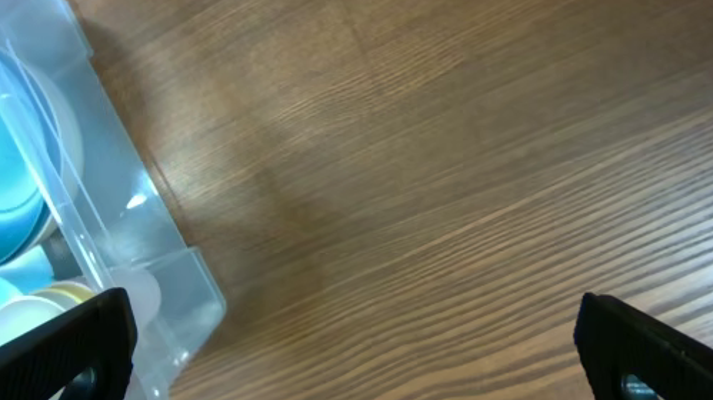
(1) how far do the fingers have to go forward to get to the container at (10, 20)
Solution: about 27.9 centimeters
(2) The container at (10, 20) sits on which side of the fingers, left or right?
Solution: left
